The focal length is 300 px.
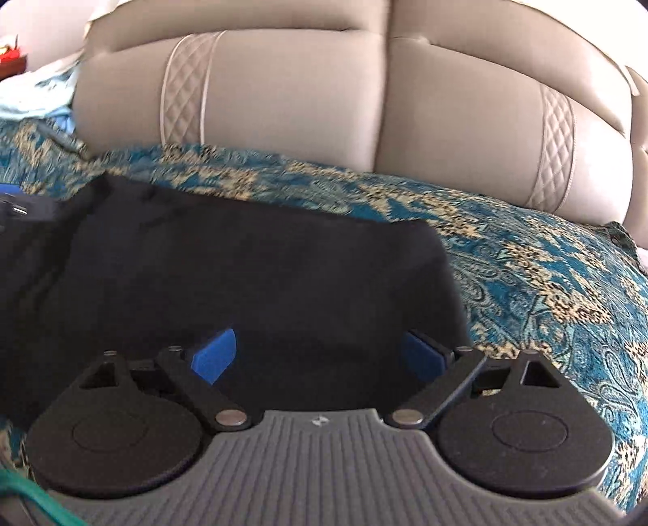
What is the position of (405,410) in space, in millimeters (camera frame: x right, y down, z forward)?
(19, 34, 58)

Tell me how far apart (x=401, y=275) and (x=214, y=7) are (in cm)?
57.5

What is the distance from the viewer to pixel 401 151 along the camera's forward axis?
46.9 centimetres

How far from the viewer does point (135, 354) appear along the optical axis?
13.3 centimetres

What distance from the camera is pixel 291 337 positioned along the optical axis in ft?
0.50

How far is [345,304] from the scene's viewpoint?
176 mm

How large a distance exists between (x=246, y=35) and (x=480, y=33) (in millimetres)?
425

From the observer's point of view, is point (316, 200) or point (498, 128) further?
point (498, 128)

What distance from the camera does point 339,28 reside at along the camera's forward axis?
422 mm

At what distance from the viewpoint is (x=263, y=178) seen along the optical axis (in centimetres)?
35.4

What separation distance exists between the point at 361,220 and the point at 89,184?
11.86 inches

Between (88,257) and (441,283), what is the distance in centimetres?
26.2

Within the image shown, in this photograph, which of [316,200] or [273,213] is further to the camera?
[316,200]

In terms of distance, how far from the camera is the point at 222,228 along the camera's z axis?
8.30 inches

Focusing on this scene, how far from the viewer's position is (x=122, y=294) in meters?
0.15

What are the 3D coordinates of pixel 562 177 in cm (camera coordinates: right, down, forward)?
(45.8, -14.7, 41.9)

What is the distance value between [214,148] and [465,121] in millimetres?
418

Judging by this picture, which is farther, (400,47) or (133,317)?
(400,47)

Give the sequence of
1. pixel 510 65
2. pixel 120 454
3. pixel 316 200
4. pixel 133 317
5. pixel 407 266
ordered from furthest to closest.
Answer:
pixel 510 65, pixel 316 200, pixel 407 266, pixel 133 317, pixel 120 454

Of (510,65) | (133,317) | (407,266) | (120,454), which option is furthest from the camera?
(510,65)

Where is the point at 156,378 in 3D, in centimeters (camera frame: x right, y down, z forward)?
(-4.9, 3.6, 7.4)

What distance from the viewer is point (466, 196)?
0.40 meters

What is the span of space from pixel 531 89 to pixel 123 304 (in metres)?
0.65
